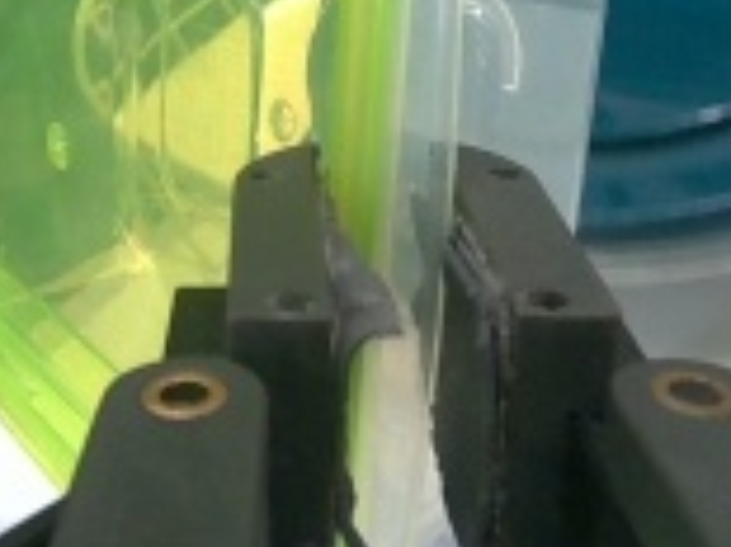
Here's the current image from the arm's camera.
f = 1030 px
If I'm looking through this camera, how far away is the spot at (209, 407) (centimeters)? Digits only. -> 6.9
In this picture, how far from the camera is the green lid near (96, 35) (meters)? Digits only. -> 0.197
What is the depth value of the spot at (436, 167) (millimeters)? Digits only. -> 100
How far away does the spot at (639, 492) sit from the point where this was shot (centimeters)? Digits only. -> 6.7
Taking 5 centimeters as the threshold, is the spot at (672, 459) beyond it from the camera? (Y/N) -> Y
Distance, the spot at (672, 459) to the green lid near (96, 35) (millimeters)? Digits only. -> 162
